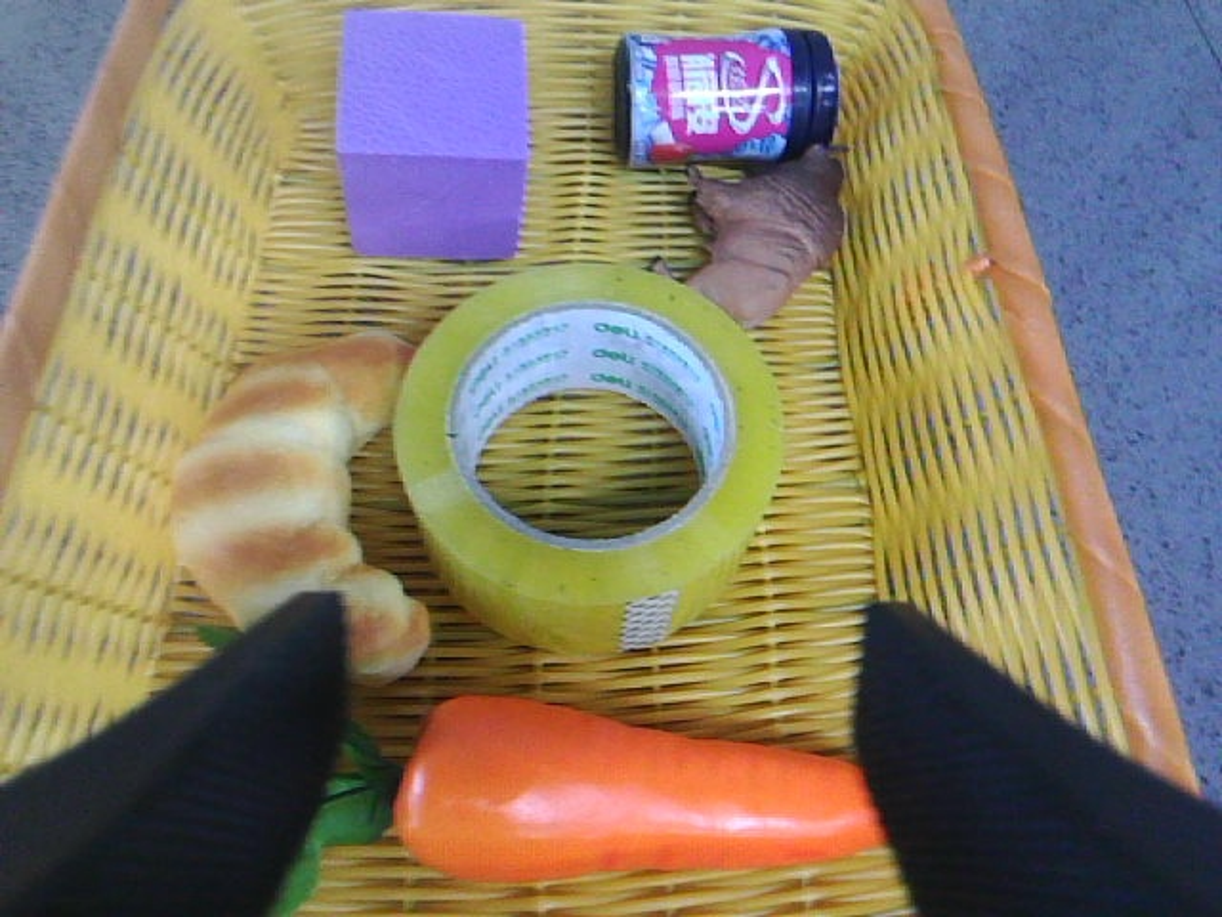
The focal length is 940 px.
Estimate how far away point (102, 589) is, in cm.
25.5
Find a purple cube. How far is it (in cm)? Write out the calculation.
Location: (434, 104)
Endpoints: (337, 134), (527, 134)
Apparent span = 527 - 337 = 190 px
Actual span ~ 6.0 cm
Depth = focal length * actual span / apparent span = 940 * 6.0 / 190 = 29.7 cm
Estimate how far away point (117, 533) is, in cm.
26.3
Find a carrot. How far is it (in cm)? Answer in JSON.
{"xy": [524, 791], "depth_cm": 23.0}
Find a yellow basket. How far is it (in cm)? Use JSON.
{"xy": [944, 486], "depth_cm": 29.0}
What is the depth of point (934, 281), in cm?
31.4
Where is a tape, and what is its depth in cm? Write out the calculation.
Location: (541, 333)
Endpoints: (588, 266), (588, 652)
Apparent span = 652 - 266 = 386 px
Actual span ~ 11.8 cm
Depth = focal length * actual span / apparent span = 940 * 11.8 / 386 = 28.7 cm
